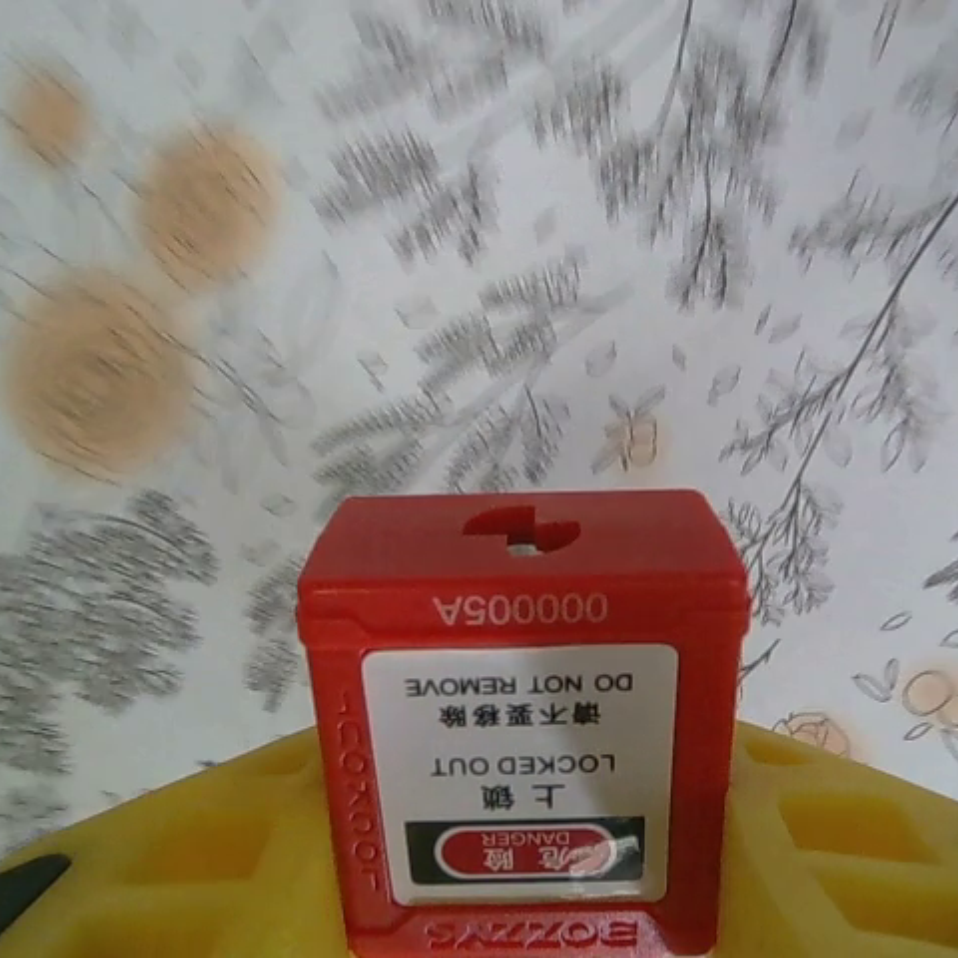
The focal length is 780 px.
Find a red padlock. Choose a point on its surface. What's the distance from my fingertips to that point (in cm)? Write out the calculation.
Where the fingertips would meet: pixel (526, 764), depth ≈ 9.4 cm
Red padlock: pixel (525, 657), depth ≈ 6.6 cm
Forward = object depth - fingertip depth = 6.6 - 9.4 = -2.8 cm
Right of the fingertips ≈ -0.1 cm
Down from the fingertips ≈ -1.9 cm
Straight-line distance = √(forward² + right² + down²) = √((-2.8)² + (-0.1)² + (-1.9)²) = 3.4 cm
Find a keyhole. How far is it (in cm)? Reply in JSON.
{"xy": [529, 537], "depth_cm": 7.6}
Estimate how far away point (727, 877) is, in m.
0.070
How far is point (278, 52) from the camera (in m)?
0.151
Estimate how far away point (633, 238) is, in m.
0.146
